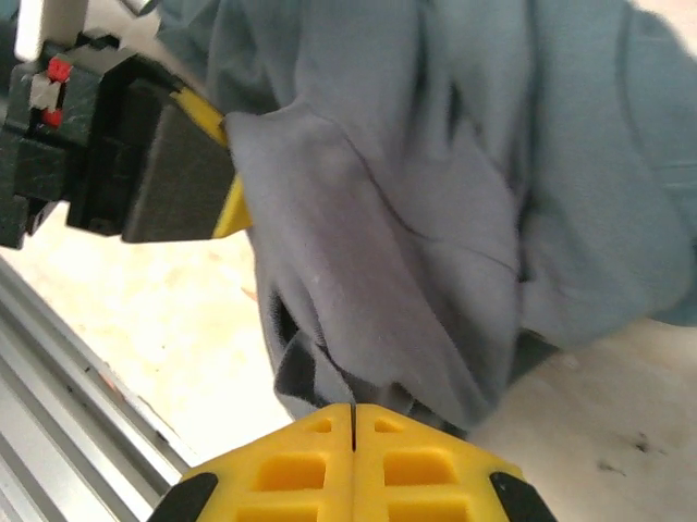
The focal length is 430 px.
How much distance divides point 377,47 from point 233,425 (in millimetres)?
202

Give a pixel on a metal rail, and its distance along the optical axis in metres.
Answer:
(66, 360), 0.261 metres

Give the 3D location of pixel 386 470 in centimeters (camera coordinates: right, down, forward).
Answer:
(0.6, 3.3, 6.9)

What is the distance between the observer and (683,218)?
153 millimetres

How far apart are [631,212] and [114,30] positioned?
0.397 meters

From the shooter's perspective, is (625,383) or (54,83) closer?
(54,83)

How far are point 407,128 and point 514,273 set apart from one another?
91mm

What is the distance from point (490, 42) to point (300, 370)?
0.509 ft

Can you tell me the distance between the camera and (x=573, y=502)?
17.2 cm

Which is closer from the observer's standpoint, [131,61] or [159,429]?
[131,61]

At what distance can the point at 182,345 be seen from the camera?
24.4cm

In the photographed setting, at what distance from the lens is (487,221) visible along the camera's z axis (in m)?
0.156

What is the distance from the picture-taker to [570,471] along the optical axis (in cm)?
17.6

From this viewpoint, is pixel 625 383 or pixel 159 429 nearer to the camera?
pixel 625 383

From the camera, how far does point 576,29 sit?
0.605 feet

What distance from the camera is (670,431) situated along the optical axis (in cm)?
17.1

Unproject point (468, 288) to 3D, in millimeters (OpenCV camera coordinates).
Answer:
(42, 8, 151)

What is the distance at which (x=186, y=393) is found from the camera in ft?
0.768
